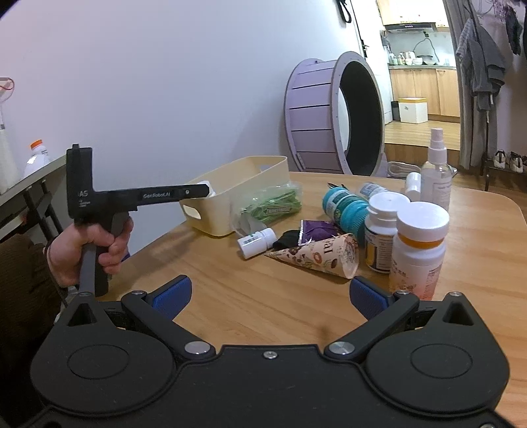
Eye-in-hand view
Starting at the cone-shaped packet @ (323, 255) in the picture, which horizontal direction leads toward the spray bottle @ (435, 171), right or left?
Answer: Right.
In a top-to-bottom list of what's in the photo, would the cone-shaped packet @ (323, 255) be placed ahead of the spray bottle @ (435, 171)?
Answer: No.
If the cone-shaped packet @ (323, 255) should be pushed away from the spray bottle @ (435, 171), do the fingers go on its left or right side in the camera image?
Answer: Right.
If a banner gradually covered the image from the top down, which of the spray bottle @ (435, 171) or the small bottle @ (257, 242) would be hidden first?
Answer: The spray bottle.
